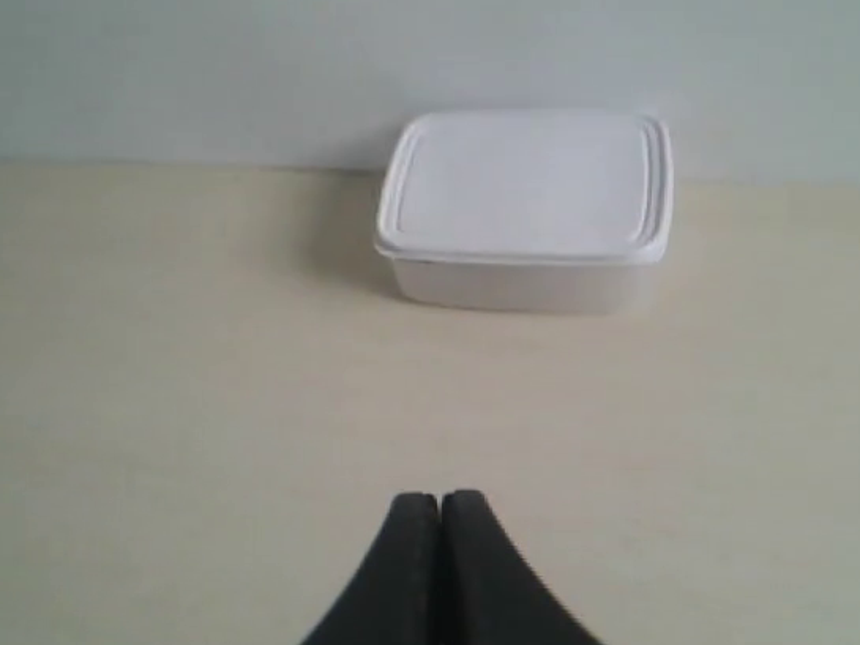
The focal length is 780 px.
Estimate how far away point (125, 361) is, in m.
0.57
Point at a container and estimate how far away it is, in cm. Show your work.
Position in the image: (527, 199)
Edges: (379, 205), (671, 215)
Apparent size = √((671 − 379)² + (215 − 205)²) = 292 px
Physical size ≈ 18.9 cm
Depth = focal length × physical size ÷ apparent size = 780 × 18.9 ÷ 292 = 50.5 cm
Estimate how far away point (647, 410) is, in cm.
47.9
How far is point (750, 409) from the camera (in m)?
0.47
